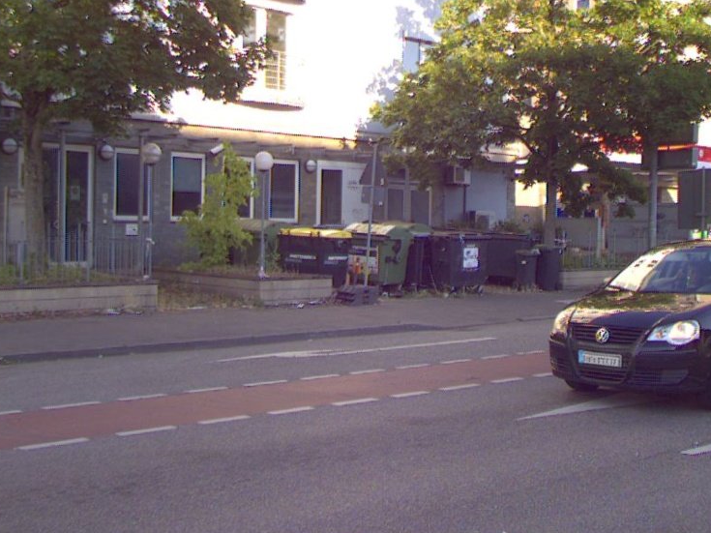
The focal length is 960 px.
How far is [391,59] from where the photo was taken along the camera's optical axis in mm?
27954

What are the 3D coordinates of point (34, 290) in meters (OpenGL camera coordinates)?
(-4.97, -0.35, -14.81)

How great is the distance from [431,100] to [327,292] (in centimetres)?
623

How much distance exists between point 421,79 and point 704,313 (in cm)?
1855

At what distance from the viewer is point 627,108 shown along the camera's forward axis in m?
23.5

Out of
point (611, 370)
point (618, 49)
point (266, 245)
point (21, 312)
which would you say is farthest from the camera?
point (618, 49)

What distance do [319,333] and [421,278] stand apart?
679 centimetres

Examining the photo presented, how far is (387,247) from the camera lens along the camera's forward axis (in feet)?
66.6

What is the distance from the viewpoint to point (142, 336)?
13.2m

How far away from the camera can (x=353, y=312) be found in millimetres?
16755

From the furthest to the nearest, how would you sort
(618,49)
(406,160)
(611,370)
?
(406,160) > (618,49) > (611,370)

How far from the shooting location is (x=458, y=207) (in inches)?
1191

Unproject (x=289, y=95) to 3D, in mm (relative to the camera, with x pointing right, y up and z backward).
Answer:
(-1708, 4265, -24712)

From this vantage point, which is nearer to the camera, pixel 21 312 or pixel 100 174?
pixel 21 312

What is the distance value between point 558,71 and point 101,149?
10.3 m

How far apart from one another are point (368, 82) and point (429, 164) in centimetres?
345

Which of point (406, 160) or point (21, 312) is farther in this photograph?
point (406, 160)

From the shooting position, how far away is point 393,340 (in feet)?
44.6

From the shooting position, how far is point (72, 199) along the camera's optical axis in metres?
23.2

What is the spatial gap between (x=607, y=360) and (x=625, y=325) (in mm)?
329

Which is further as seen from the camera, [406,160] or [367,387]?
[406,160]

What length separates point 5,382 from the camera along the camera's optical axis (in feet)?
31.6

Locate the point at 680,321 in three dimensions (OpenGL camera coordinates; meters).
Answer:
(2.78, -0.45, -8.27)
